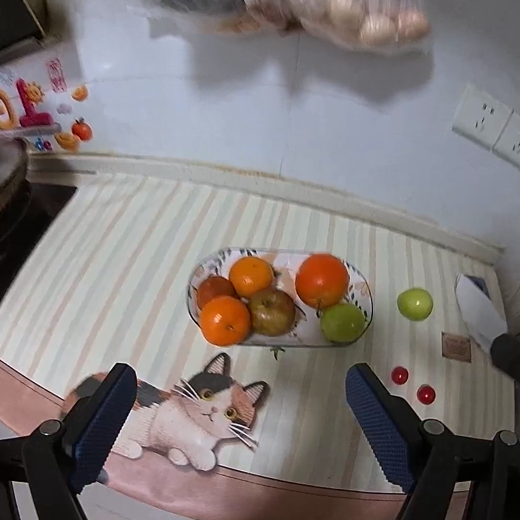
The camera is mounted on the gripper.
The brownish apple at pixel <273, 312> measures 6.0 cm across.
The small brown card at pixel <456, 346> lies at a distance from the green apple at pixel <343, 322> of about 25.4 cm.
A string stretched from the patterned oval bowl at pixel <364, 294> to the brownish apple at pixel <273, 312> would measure 16.4 cm.
